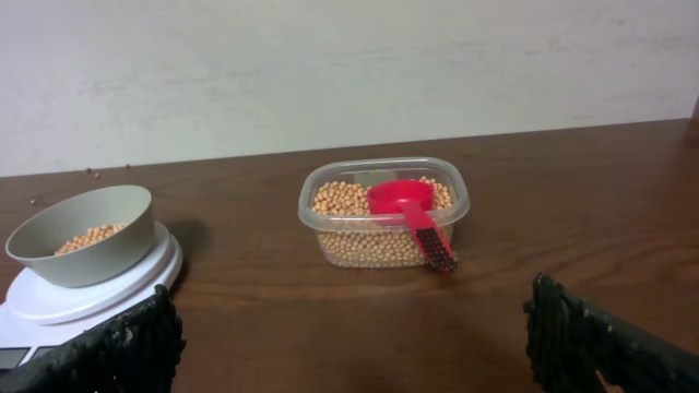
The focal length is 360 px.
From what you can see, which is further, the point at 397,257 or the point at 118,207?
the point at 118,207

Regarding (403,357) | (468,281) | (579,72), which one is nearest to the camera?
(403,357)

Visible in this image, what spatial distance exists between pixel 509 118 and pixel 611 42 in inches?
7.11

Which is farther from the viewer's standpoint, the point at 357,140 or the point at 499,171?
the point at 357,140

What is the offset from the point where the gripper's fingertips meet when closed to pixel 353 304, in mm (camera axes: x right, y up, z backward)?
(7, -63, -223)

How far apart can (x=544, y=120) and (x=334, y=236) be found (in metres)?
0.482

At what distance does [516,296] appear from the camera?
30.4cm

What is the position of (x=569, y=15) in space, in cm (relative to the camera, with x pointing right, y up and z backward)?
(33.7, 27.0, -52.9)

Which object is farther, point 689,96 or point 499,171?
point 689,96

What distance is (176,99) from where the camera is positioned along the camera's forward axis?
587 mm

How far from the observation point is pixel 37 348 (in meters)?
0.284

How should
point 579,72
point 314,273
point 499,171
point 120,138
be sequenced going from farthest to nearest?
point 120,138 → point 579,72 → point 499,171 → point 314,273

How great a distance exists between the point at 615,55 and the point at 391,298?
0.553m

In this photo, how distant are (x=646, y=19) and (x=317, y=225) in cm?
60.4

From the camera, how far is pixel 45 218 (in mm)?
347

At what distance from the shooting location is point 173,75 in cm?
56.7

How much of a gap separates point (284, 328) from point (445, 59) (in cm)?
46.5

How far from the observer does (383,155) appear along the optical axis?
58.3cm

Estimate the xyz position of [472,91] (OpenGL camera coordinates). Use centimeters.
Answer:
(20.9, 17.1, -58.4)

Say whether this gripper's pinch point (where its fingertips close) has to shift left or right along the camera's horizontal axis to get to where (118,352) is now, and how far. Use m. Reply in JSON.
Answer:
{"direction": "left", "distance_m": 0.046}

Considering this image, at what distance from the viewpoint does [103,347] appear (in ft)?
0.227

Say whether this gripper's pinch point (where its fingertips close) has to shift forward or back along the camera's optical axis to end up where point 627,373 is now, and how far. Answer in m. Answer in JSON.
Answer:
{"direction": "back", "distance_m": 0.031}

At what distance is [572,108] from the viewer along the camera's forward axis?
59.9 centimetres

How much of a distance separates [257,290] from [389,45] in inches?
16.25

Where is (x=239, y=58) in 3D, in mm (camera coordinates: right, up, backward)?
(-167, 214, -555)

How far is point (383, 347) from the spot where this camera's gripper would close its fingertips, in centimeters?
20.3

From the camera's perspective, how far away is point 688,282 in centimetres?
29.5
